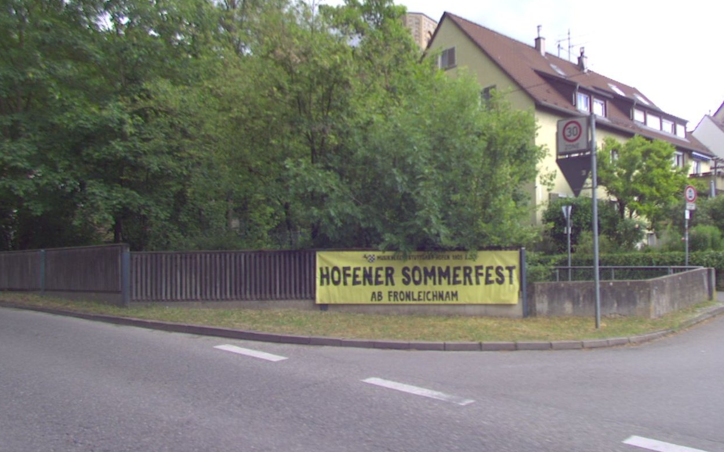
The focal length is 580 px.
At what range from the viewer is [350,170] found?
12.2 meters

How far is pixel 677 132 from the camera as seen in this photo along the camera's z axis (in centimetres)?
3739

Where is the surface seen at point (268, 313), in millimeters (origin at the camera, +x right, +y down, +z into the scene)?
(-1691, 1562, 10838)

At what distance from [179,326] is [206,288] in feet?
6.56

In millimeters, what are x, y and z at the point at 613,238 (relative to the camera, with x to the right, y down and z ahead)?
(12187, 566, 26824)

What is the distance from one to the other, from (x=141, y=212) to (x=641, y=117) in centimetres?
2930

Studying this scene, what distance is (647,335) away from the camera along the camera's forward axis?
346 inches

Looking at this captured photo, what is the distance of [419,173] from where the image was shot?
1190 cm

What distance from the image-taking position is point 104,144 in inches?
666

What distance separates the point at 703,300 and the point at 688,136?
102 ft

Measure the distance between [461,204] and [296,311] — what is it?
12.7 ft

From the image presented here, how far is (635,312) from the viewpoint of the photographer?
35.8ft

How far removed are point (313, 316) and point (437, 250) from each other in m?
2.64

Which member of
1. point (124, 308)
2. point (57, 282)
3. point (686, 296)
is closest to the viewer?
point (124, 308)

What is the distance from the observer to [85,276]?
1330cm

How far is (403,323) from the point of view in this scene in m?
9.63

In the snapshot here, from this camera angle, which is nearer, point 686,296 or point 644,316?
point 644,316

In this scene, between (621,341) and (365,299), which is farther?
(365,299)

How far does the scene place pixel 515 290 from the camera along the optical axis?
1079 cm

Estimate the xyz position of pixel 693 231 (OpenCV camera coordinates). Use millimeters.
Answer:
(13105, 190, 21594)

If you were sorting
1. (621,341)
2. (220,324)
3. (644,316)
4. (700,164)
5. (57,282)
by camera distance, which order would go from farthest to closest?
(700,164) > (57,282) > (644,316) > (220,324) > (621,341)

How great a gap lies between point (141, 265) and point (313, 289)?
3.49 m

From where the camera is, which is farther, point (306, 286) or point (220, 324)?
point (306, 286)
